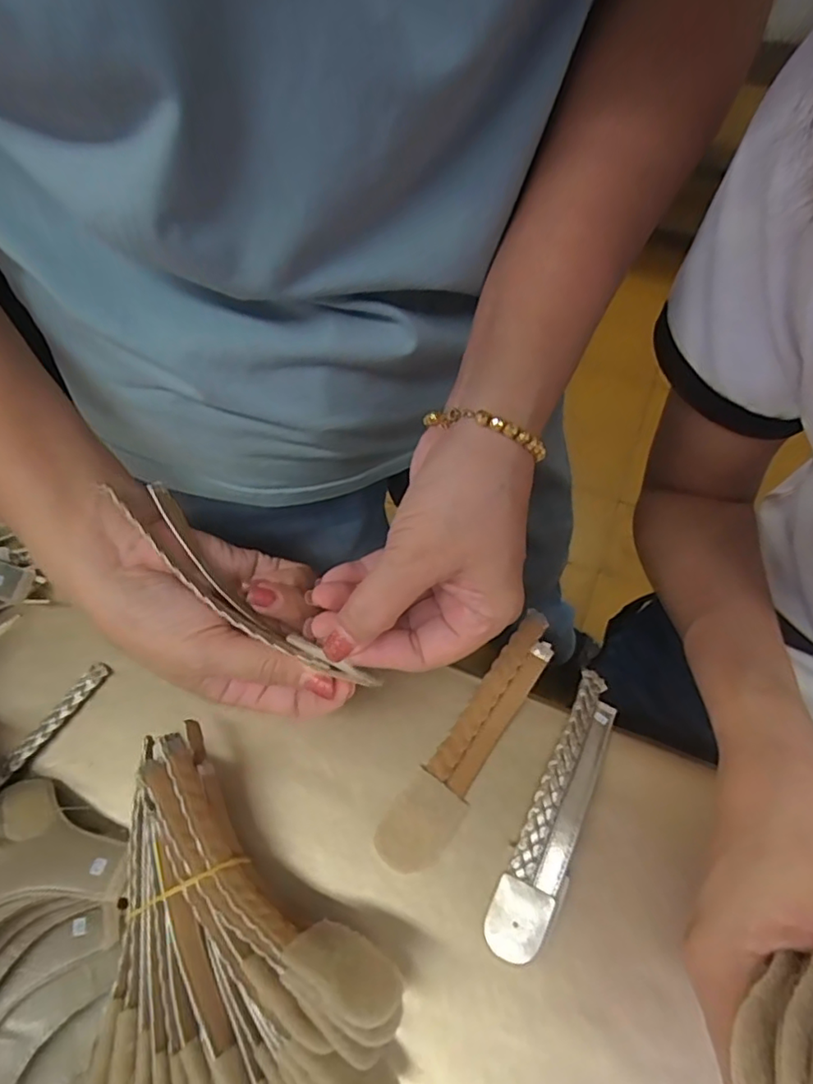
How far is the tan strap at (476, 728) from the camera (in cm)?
31.6
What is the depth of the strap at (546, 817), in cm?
30.7
